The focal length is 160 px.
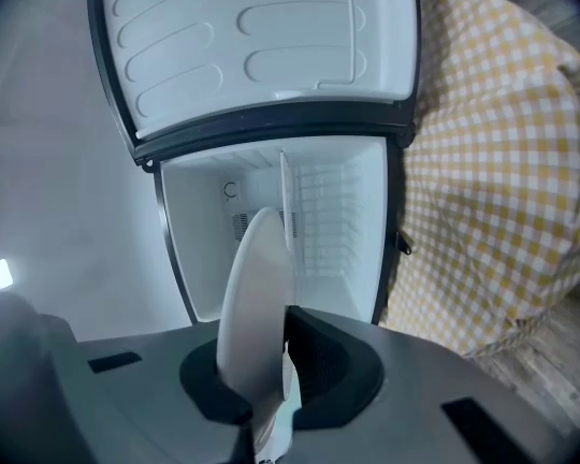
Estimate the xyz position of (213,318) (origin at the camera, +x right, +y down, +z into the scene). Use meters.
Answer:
(-0.189, 0.216, 0.355)

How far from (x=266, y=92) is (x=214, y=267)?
434mm

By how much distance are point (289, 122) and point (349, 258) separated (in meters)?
0.390

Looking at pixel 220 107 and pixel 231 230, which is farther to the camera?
pixel 231 230

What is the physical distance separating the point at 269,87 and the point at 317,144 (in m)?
0.117

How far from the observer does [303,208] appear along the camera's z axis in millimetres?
471

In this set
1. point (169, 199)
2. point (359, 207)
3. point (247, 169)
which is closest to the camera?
point (169, 199)

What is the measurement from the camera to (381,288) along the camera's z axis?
0.980 feet

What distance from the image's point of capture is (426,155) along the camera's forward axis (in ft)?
0.610

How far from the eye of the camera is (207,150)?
0.800 feet

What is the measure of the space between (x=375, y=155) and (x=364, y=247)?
0.645ft

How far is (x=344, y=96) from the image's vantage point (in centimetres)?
15.4

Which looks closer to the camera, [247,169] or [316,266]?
[247,169]

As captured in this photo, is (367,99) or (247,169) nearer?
(367,99)

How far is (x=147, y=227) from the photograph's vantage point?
1.129 meters

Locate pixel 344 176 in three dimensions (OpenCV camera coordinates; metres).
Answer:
(0.153, -0.155, 0.434)

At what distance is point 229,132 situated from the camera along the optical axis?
192mm

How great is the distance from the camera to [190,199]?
1.120 feet

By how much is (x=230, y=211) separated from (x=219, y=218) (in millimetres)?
40

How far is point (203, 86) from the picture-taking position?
15.0 centimetres

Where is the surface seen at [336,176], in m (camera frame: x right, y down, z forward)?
(0.133, -0.156, 0.439)

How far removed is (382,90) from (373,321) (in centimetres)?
41.6

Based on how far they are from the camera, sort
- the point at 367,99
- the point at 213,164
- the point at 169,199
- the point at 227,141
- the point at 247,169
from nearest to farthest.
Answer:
the point at 367,99
the point at 227,141
the point at 169,199
the point at 213,164
the point at 247,169
